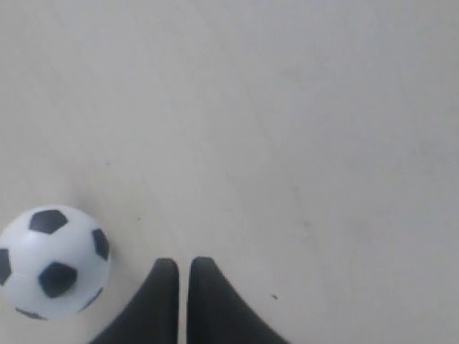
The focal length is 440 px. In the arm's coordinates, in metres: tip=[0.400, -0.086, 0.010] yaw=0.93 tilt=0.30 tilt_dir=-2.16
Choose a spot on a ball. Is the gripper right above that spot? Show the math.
Ball: pixel (53, 262)
Where the gripper would land: (215, 260)
Error right in the picture ≈ -0.037 m
Error up in the picture ≈ 0.012 m
Picture right, in the arm's axes = (cos(yaw), sin(yaw)) = (cos(0.93), sin(0.93)) = (0.598, 0.802)
Picture up, in the arm's axes = (-sin(yaw), cos(yaw)) = (-0.802, 0.598)
Move = error right · picture right + error up · picture up = -0.037 · (0.598, 0.802) + 0.012 · (-0.802, 0.598) = (-0.032, -0.022) m
Goal = tip + move = (0.400, -0.086) + (-0.032, -0.022) = (0.368, -0.108) m
Length of the move = √((-0.032)² + (-0.022)²) = 0.039 m
Lined up (within 0.02 m)? 0.039 ≥ 0.02, so no
